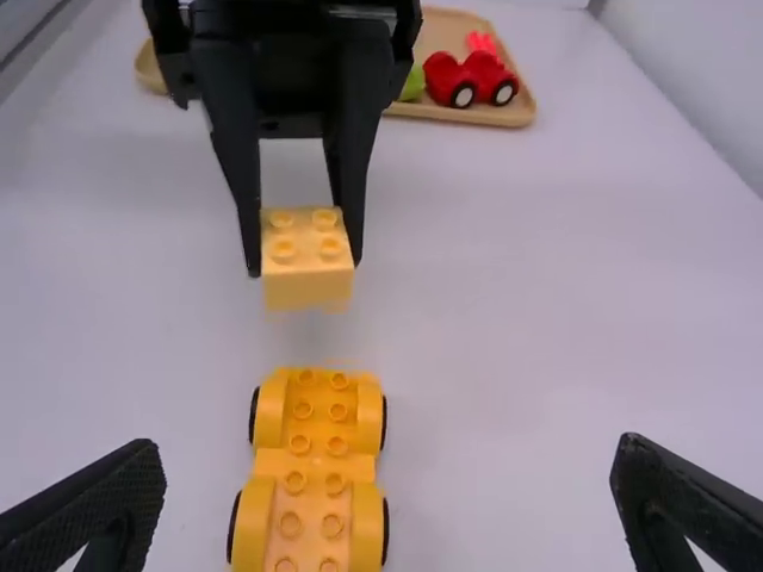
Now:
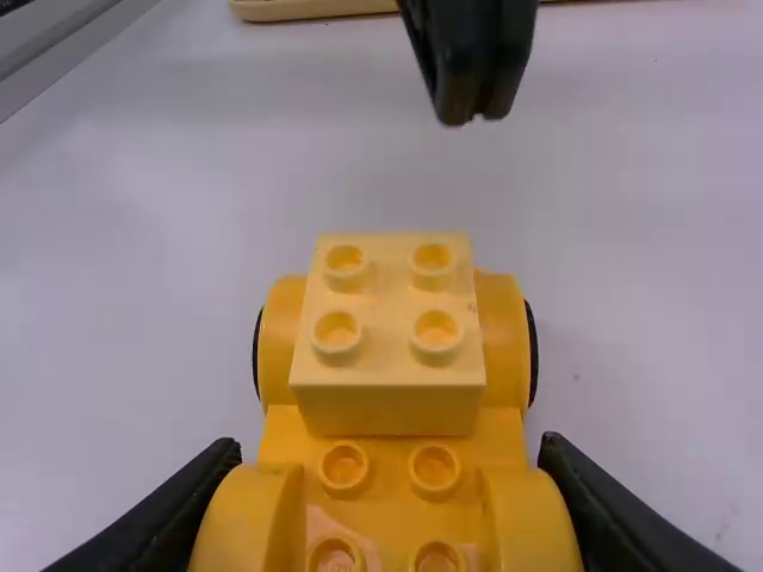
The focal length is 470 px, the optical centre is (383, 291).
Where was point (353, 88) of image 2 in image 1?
hidden
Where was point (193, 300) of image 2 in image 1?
[129, 380]
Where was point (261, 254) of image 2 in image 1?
[175, 345]
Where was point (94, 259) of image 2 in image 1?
[48, 341]
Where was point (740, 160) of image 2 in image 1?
[481, 293]
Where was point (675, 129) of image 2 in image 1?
[453, 262]
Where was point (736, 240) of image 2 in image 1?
[459, 353]
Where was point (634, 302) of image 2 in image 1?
[395, 392]
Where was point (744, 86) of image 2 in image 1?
[503, 229]
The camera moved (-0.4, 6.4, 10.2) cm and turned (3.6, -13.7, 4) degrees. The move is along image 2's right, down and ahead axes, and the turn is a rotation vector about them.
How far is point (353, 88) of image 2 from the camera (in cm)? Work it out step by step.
In image 1: hidden, so can't triangulate
Depth ≈ 25.4 cm
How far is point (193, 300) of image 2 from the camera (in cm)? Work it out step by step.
In image 1: (129, 380)
Lens distortion: small
Without the rotation = (129, 380) rotated by (-3.6, 13.7, -4) degrees = (264, 414)
Disparity in y = 414 − 300 = 114 px
Pixels from centre = 414 − 291 = 123 px
Depth = (focal length × move down − pixels from centre × move ahead) ÷ disparity = (470 × 6.4 − 123 × 10.2) ÷ 114 = (3008 − 1254.6) ÷ 114 = 1753.4 ÷ 114 = 15.4 cm
